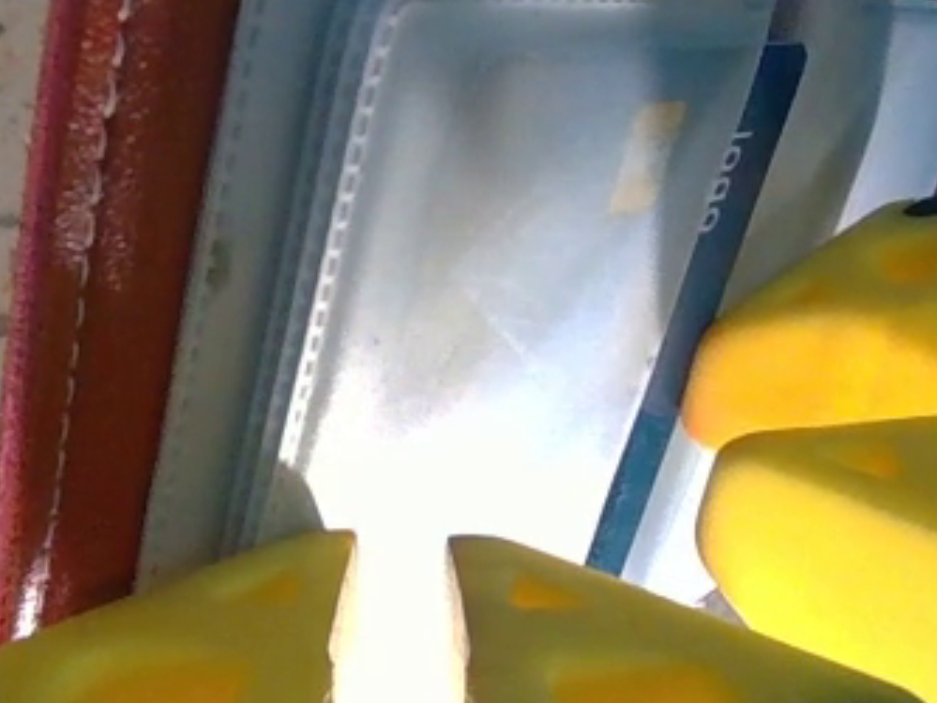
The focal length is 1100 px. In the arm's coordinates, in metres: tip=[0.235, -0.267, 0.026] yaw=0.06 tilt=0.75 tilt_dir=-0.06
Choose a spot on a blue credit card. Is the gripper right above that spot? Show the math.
Blue credit card: pixel (783, 63)
Spot straight below the gripper: (364, 559)
Gap right in the picture ~ 0.058 m
Gap up in the picture ~ 0.031 m
Picture right, in the arm's axes = (cos(yaw), sin(yaw)) = (cos(0.06), sin(0.06)) = (0.998, 0.060)
Picture up, in the arm's axes = (-sin(yaw), cos(yaw)) = (-0.060, 0.998)
Move = gap right * picture right + gap up * picture up = 0.058 * (0.998, 0.060) + 0.031 * (-0.060, 0.998) = (0.056, 0.034) m
Target = tip + move = (0.235, -0.267) + (0.056, 0.034) = (0.291, -0.233) m
Length of the move = sqrt(0.056**2 + 0.034**2) = 0.066 m
Lined up (within 0.02 m)? 0.066 >= 0.02, so no
